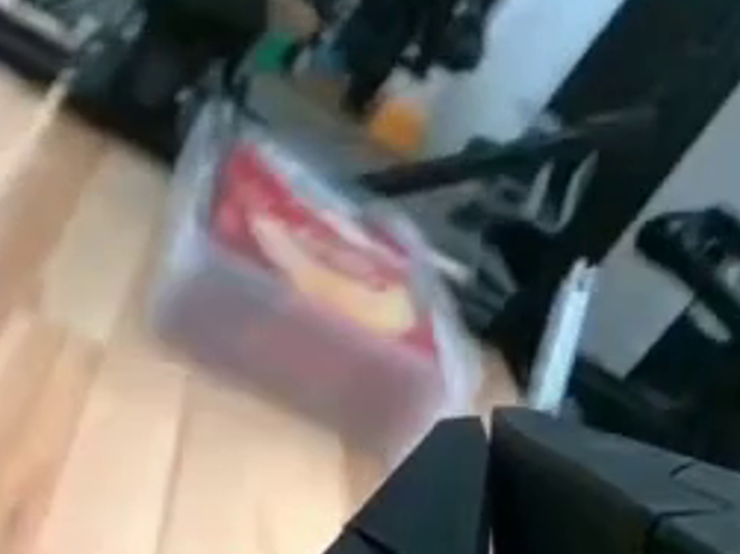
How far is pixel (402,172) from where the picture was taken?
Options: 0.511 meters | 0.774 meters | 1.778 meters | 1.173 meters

0.774 meters

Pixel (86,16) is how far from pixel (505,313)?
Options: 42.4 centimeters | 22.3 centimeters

42.4 centimeters

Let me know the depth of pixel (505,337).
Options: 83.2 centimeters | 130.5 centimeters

83.2 centimeters

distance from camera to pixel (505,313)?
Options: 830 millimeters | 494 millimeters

830 millimeters

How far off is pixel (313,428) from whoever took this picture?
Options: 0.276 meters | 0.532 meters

0.532 meters

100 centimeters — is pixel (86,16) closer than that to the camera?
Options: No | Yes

Yes

